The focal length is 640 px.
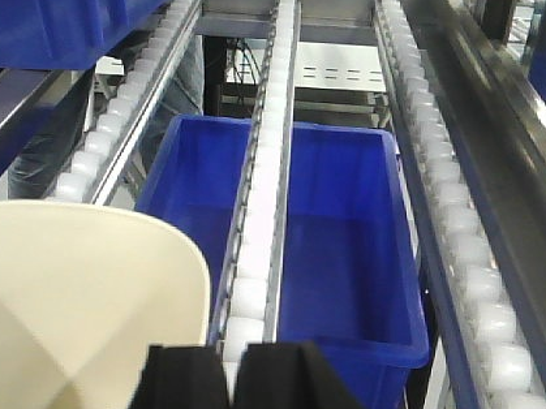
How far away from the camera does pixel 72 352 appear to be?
0.30 meters

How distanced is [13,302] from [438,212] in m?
0.33

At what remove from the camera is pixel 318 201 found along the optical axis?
1076mm

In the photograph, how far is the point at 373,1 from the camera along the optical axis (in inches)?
40.16

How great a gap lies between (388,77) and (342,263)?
30.1cm

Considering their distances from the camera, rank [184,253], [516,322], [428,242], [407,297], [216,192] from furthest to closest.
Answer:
1. [216,192]
2. [407,297]
3. [428,242]
4. [516,322]
5. [184,253]

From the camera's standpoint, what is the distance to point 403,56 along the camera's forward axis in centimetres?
79.3

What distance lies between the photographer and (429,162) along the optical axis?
1.877 ft

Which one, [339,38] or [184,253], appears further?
[339,38]

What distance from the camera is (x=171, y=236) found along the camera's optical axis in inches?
10.54

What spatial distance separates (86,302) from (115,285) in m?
0.02

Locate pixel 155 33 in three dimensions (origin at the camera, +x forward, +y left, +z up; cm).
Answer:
(79.6, 14.4, 21.1)

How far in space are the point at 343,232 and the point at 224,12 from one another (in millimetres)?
395

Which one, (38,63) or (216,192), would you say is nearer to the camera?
(38,63)

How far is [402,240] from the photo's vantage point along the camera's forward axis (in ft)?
2.81

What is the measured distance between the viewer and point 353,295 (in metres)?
0.90

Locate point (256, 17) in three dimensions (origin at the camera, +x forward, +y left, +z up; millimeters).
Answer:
(1014, 27, 290)

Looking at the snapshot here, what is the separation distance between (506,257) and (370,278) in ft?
1.43

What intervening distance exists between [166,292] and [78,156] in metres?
0.28

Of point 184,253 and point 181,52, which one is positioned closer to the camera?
point 184,253

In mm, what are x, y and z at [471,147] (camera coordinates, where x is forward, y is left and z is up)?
(629, -186, 53)

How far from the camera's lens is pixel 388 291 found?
834 millimetres

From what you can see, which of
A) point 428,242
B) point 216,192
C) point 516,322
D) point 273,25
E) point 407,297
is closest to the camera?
point 516,322
